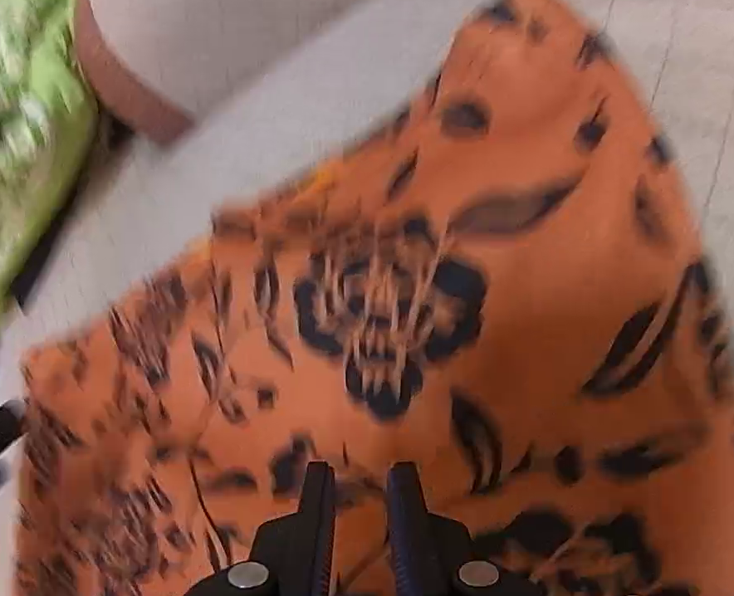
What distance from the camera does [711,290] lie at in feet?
0.342

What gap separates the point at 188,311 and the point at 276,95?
21.8cm

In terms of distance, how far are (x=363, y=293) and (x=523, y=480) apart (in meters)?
0.087

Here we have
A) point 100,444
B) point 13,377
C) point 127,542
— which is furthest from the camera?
point 13,377

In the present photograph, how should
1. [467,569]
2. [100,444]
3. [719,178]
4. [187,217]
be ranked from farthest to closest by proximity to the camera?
[187,217]
[100,444]
[719,178]
[467,569]

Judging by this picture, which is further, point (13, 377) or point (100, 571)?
point (13, 377)

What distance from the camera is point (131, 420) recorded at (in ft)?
0.905

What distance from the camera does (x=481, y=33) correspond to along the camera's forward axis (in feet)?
0.563

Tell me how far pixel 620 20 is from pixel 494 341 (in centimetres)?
17.7

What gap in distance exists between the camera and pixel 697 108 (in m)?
0.160

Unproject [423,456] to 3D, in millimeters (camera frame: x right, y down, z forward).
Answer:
(19, 52, 160)

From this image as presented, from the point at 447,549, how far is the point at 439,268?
10.1 centimetres

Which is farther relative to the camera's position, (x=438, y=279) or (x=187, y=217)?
(x=187, y=217)

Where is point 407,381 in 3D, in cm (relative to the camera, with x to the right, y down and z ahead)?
(1.3, 2.8, 16.7)

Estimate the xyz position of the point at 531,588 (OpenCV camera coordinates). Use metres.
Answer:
(0.027, 0.046, 0.069)

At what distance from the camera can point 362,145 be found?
0.227m

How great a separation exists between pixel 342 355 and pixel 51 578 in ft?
0.994

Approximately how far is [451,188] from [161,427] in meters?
0.195

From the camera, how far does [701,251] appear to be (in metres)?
0.108

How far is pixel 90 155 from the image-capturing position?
0.578 metres

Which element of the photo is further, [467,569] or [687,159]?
[687,159]

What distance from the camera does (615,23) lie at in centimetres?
19.8

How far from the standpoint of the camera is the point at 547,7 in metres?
0.157
